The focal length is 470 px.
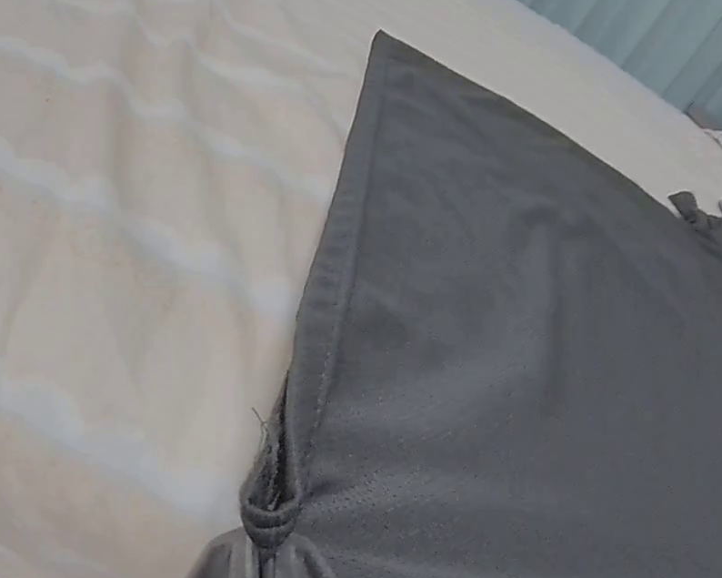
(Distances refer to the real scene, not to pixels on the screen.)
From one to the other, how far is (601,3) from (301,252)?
1776mm

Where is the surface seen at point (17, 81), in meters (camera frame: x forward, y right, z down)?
(0.180, -0.162, -0.104)

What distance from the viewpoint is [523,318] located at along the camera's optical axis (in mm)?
225

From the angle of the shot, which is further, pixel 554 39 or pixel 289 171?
pixel 554 39

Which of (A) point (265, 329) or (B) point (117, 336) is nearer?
(B) point (117, 336)

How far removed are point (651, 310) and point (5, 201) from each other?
0.364 meters

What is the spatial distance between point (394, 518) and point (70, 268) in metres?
0.132

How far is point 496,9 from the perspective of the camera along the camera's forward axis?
0.888 meters

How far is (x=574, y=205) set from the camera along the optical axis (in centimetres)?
33.9

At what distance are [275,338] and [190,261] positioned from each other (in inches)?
1.65

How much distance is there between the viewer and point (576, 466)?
0.604 feet

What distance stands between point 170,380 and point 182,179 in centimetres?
9.4

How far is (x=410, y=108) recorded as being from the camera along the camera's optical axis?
0.334 metres

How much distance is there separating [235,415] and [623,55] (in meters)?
1.913

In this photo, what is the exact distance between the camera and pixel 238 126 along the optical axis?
0.232 m

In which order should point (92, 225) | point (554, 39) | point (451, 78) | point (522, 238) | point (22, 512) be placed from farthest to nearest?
point (554, 39) > point (451, 78) > point (522, 238) > point (92, 225) > point (22, 512)

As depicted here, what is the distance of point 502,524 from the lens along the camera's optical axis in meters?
0.152

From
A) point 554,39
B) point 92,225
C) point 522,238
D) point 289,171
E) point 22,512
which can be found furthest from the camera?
point 554,39

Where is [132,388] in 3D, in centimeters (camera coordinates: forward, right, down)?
(12.8, -6.7, 3.0)

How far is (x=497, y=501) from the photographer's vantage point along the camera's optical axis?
15.7 centimetres

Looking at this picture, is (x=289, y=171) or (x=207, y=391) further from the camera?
(x=289, y=171)

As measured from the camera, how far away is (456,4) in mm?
730

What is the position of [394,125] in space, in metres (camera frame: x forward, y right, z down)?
(0.304, 0.024, -0.106)
